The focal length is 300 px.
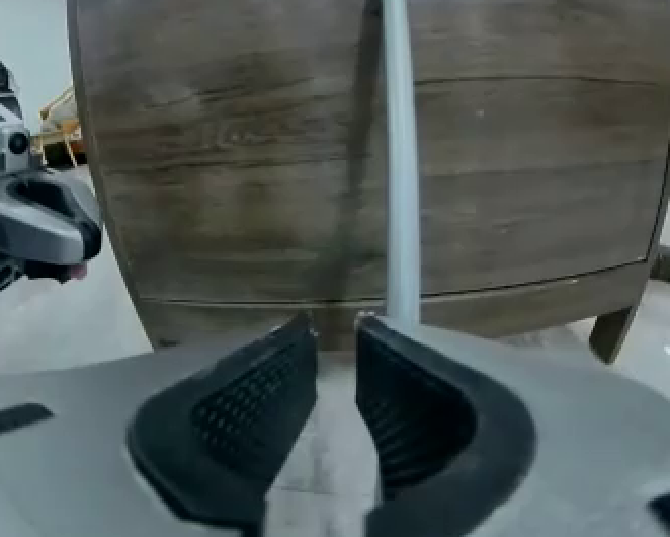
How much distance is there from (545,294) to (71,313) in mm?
1040

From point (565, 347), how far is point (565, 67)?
0.503m

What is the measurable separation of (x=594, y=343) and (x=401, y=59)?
61.8 centimetres

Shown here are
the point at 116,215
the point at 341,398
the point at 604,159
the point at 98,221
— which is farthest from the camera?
the point at 341,398

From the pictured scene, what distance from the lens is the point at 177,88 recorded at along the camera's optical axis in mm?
261

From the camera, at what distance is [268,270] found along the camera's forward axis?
372 mm

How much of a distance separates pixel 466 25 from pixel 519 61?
0.224ft

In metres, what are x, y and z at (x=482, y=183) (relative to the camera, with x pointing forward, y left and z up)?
(0.303, -0.161, 0.084)

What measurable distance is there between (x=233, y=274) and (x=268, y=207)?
0.104 metres

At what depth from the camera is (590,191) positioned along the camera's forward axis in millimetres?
301

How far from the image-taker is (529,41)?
0.716 feet

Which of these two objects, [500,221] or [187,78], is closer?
[187,78]

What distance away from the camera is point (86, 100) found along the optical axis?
0.267 m

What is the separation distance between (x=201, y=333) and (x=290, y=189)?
260 millimetres

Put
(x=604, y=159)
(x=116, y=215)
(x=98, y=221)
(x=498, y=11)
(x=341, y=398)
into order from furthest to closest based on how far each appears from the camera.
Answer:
1. (x=341, y=398)
2. (x=116, y=215)
3. (x=604, y=159)
4. (x=498, y=11)
5. (x=98, y=221)

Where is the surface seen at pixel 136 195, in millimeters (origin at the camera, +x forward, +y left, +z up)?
(329, 244, 75)

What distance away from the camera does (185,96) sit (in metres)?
0.266

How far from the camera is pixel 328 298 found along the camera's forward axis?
0.390 m

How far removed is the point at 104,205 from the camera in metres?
0.338

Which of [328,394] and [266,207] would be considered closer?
[266,207]

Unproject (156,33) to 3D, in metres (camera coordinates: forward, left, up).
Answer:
(0.229, 0.196, 0.234)

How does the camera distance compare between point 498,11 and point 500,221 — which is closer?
point 498,11

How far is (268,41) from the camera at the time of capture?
0.235m
